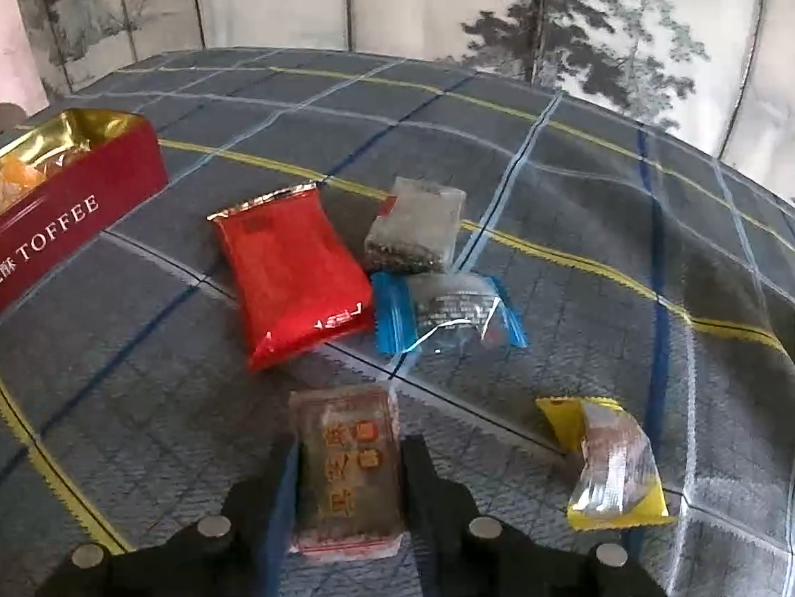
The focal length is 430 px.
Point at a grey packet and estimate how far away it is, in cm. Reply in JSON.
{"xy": [415, 232], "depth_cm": 17.3}
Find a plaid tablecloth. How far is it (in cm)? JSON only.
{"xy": [564, 201], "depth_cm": 23.5}
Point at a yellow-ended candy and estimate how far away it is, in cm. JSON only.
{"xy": [612, 464], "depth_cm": 10.7}
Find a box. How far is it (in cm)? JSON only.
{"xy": [10, 263], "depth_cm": 18.7}
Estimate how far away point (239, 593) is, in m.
0.061
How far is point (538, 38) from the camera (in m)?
0.678
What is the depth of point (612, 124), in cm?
35.2
